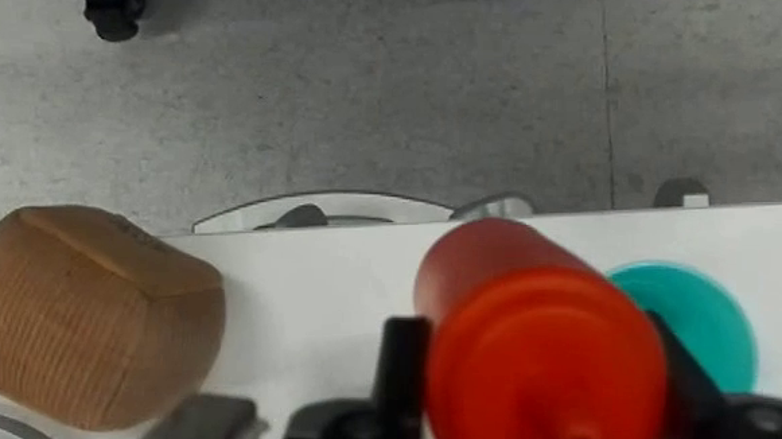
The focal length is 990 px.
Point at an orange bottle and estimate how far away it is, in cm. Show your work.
Pixel: (547, 427)
Edge pixels: (427, 371), (662, 348)
Apparent span = sqrt((662 - 427)^2 + (371 - 348)^2) = 236 px
Actual span: about 3.4 cm
Distance from the camera = focal length * actual span / apparent span = 990 * 3.4 / 236 = 14.3 cm
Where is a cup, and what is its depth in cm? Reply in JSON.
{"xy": [711, 325], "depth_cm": 25.1}
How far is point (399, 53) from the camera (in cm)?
79.8
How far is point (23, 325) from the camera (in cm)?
27.5
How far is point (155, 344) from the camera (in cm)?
27.7
